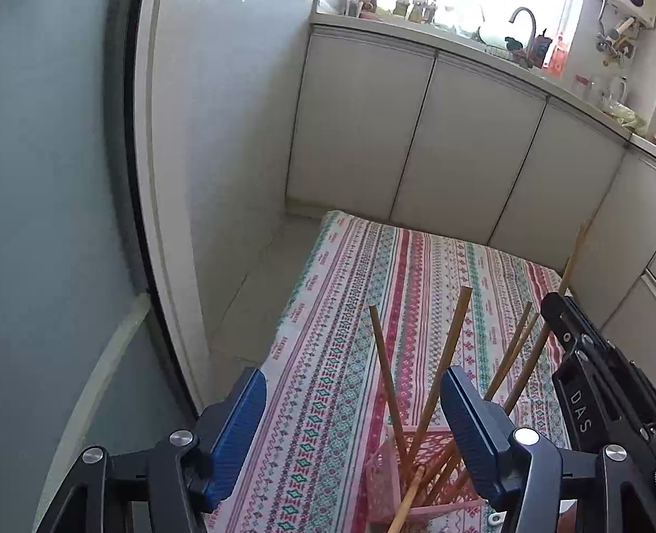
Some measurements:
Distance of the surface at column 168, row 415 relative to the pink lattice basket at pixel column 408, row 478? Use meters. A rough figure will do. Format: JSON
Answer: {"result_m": 0.30}
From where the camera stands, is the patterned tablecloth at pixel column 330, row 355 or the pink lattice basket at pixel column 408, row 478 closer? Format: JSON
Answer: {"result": "pink lattice basket"}
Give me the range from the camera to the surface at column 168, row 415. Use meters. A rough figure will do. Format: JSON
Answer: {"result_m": 0.35}
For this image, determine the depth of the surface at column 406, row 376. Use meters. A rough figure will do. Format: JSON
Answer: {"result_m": 0.41}
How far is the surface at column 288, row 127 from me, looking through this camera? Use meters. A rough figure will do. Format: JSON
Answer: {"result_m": 1.01}
